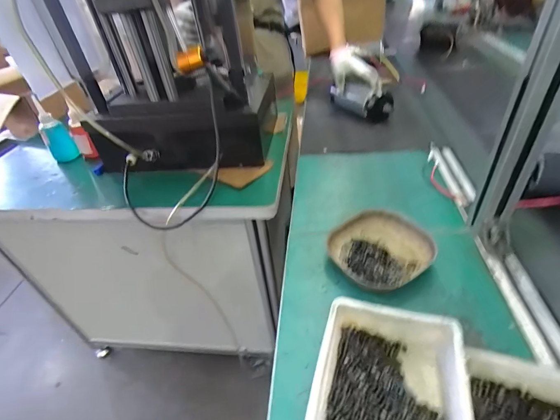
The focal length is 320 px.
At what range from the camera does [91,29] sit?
67.6cm

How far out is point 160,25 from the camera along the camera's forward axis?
57.6cm

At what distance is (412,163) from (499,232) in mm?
223

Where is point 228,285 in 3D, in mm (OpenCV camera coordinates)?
(-134, 194, 822)

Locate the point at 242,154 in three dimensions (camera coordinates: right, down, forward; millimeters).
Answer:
(-83, -124, 709)

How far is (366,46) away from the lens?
44.95 inches

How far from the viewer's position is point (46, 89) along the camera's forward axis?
583 mm

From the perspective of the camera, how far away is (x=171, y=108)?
66.8 cm

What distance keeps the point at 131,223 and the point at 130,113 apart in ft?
0.778

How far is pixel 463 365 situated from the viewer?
32.1 centimetres

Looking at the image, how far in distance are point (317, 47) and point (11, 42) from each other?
99.6 cm

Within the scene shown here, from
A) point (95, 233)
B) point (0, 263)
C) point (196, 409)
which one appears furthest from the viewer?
point (0, 263)

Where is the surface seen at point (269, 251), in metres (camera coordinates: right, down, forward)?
(-0.026, 0.101, 0.767)

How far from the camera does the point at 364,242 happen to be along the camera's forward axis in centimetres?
51.3

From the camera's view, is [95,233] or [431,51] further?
[431,51]

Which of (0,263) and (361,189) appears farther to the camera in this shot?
(0,263)

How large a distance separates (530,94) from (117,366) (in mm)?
1365

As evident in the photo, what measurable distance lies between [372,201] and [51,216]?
66.9 cm

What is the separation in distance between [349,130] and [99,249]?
2.372 feet

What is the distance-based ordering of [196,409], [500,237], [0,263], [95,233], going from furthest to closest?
[0,263], [196,409], [95,233], [500,237]

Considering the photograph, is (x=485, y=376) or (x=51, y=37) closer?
(x=485, y=376)

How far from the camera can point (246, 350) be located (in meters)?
1.032

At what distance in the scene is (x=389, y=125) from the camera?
2.776 ft
